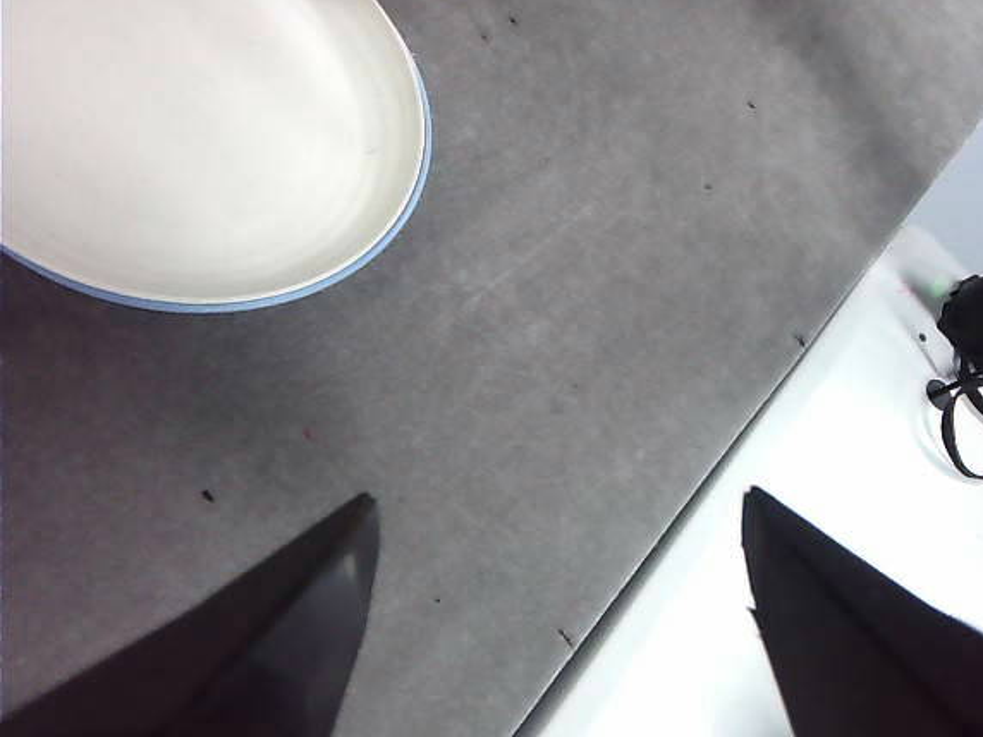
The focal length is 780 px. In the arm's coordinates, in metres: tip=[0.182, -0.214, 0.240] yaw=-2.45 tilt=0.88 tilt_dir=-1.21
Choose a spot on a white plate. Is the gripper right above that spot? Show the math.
White plate: at (174, 103)
Where the gripper would land: (364, 632)
Gap right in the image ≈ -0.105 m
Gap up in the image ≈ 0.207 m
Image right, in the arm's axes = (cos(yaw), sin(yaw)) = (cos(-2.45), sin(-2.45)) = (-0.770, -0.638)
Image up, in the arm's axes = (-sin(yaw), cos(yaw)) = (0.638, -0.770)
Move = gap right × image right + gap up × image up = -0.105 × (-0.770, -0.638) + 0.207 × (0.638, -0.770) = (0.213, -0.092) m
Target = tip + move = (0.182, -0.214) + (0.213, -0.092) = (0.395, -0.306) m
Length of the move = √(0.213² + (-0.092)²) = 0.232 m
Lined up (within 0.02 m)? 0.232 ≥ 0.02, so no
